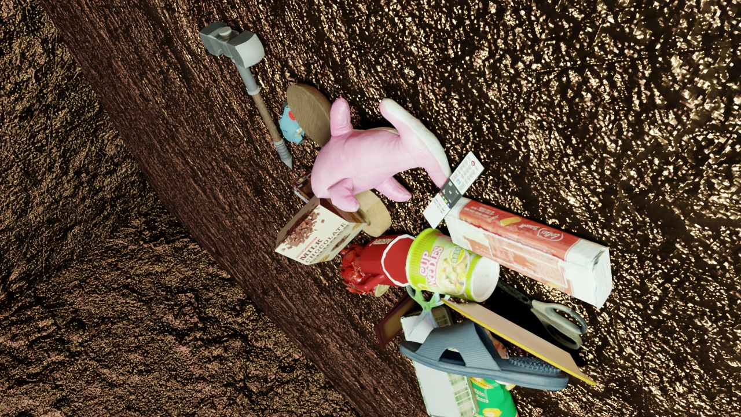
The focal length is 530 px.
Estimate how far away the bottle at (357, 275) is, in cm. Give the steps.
Edge pixels: (346, 247), (376, 297)
Real span ≈ 11.7 cm
Span in the image = √((376 - 346)² + (297 - 247)²) = 58 px
Distance = focal length · real span / span in the image = 530 · 11.7 / 58 = 106.9 cm
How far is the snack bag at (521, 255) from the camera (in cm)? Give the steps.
Edge pixels: (449, 212), (612, 285)
Real span ≈ 22.1 cm
Span in the image = √((612 - 449)² + (285 - 212)²) = 179 px
Distance = focal length · real span / span in the image = 530 · 22.1 / 179 = 65.4 cm
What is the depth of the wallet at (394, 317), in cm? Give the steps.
Edge pixels: (416, 301), (378, 343)
Real span ≈ 11.3 cm
Span in the image = √((416 - 378)² + (343 - 301)²) = 57 px
Distance = focal length · real span / span in the image = 530 · 11.3 / 57 = 105.1 cm
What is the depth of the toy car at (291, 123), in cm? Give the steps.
Edge pixels: (283, 105), (303, 139)
Real span ≈ 7.3 cm
Span in the image = √((303 - 283)² + (139 - 105)²) = 39 px
Distance = focal length · real span / span in the image = 530 · 7.3 / 39 = 99.2 cm
